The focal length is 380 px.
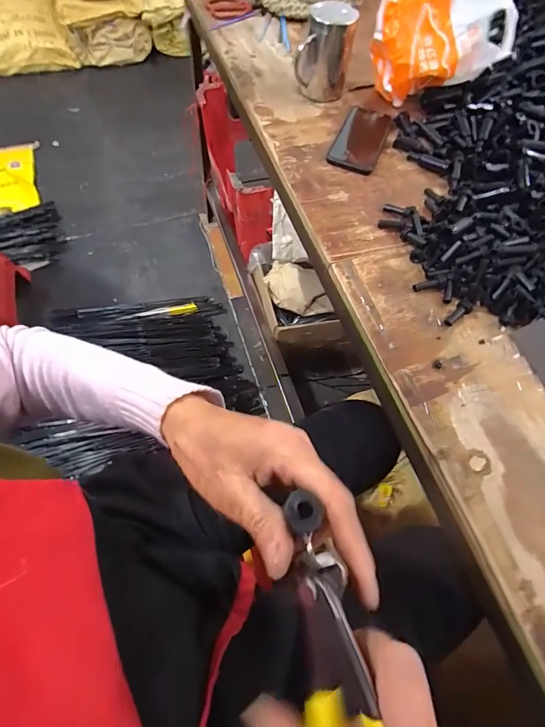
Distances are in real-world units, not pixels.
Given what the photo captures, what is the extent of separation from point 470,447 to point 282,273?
745 mm

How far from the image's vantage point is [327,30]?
541mm

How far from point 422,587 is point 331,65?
2.536 feet

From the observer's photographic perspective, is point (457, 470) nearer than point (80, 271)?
Yes

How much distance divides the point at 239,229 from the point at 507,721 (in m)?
1.094

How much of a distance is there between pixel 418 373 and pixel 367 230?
8.44 inches

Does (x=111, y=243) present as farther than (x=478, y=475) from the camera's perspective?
Yes

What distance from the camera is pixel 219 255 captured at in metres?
1.436

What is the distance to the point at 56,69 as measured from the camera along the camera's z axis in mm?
1722

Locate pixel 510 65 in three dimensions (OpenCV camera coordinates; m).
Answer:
(0.408, -0.515, 0.618)

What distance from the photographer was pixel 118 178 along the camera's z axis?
1540mm

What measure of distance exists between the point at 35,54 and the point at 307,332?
196.1cm

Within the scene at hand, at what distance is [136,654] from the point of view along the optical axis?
15.79 inches

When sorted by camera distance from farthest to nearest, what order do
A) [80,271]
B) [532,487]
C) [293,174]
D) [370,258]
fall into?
[80,271] → [293,174] → [370,258] → [532,487]

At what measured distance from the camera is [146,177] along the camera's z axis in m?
1.525

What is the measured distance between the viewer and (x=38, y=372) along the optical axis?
12.82 inches

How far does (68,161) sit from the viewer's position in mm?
1566

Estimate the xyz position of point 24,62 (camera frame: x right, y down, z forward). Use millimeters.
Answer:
(-1155, -1407, 1619)

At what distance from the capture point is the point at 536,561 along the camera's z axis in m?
0.358

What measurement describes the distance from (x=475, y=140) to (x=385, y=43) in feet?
0.663

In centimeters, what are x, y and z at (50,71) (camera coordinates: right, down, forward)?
(-110.2, -145.3, 173.2)

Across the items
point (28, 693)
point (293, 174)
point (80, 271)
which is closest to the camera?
point (28, 693)

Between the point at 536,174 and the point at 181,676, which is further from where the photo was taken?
the point at 536,174
